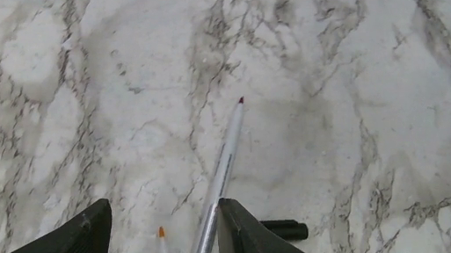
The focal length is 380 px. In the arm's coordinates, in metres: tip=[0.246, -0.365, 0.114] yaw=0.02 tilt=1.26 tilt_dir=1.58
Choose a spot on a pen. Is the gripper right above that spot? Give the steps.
Pen: pixel (206, 234)
Spot straight below the gripper: (166, 246)
Error right in the picture ~ 0.025 m
Error up in the picture ~ 0.006 m
Picture right, in the arm's axes = (cos(yaw), sin(yaw)) = (cos(0.02), sin(0.02)) = (1.000, 0.020)
Picture up, in the arm's axes = (-sin(yaw), cos(yaw)) = (-0.020, 1.000)
Move = error right * picture right + error up * picture up = 0.025 * (1.000, 0.020) + 0.006 * (-0.020, 1.000) = (0.025, 0.007) m
Goal = tip + move = (0.246, -0.365) + (0.025, 0.007) = (0.271, -0.358) m
Distance to move = sqrt(0.025**2 + 0.007**2) = 0.026 m
Lined up (within 0.02 m)? 0.026 >= 0.02, so no
